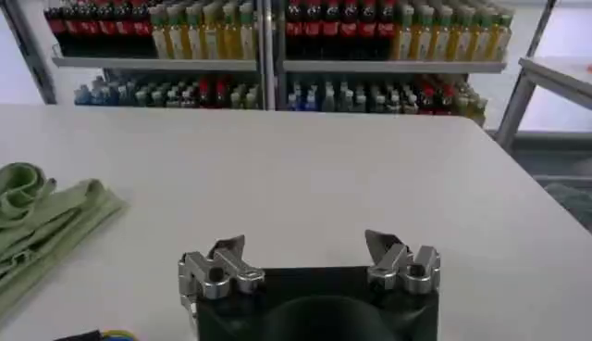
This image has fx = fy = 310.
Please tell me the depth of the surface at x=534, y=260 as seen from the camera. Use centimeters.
It's roughly 30.9 centimeters from the lens.
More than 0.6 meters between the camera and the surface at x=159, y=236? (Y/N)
N
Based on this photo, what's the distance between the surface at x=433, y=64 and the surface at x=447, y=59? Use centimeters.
My estimate is 7.2 centimeters.
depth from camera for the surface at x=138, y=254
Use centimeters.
It's roughly 31.3 centimeters from the lens.
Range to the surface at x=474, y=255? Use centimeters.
Estimated at 31.5 centimeters.
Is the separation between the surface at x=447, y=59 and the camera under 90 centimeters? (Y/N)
N
